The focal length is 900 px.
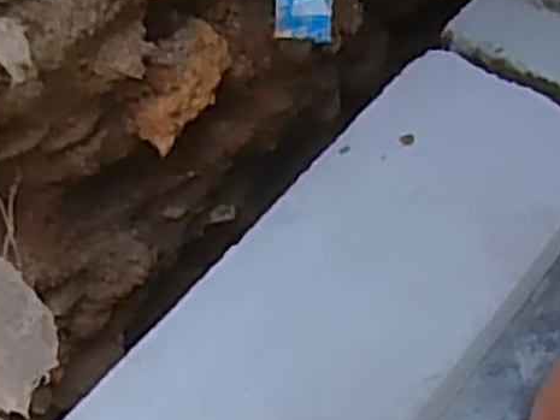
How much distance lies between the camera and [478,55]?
0.407 meters

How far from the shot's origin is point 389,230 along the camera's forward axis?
14.04 inches

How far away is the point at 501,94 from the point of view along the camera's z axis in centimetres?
38.9

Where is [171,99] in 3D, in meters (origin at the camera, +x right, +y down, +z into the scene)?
(-0.040, -0.041, 0.329)

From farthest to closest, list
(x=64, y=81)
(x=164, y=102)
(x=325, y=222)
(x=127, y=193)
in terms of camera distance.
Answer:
1. (x=127, y=193)
2. (x=325, y=222)
3. (x=164, y=102)
4. (x=64, y=81)

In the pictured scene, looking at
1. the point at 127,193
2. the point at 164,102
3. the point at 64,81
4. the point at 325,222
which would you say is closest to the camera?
the point at 64,81

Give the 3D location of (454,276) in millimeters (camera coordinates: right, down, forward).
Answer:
(66, 25, 341)

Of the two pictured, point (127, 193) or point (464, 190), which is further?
point (127, 193)

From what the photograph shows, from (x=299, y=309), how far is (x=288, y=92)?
0.101 metres

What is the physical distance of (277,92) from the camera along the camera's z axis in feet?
1.269

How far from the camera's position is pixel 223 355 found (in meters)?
0.335

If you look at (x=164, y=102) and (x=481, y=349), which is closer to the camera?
(x=164, y=102)

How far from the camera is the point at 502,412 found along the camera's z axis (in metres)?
0.358

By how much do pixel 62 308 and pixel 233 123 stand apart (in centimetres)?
10.7

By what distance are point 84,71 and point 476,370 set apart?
0.645 ft

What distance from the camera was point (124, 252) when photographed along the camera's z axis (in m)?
0.400

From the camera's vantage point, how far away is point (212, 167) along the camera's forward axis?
40.7 cm

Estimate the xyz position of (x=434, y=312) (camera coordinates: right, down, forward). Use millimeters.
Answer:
(57, 38, 335)

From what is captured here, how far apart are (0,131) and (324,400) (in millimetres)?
146

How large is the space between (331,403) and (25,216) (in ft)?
0.454

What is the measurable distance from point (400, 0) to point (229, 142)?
5.07 inches

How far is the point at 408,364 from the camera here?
32.8cm

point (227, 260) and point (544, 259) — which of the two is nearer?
point (227, 260)
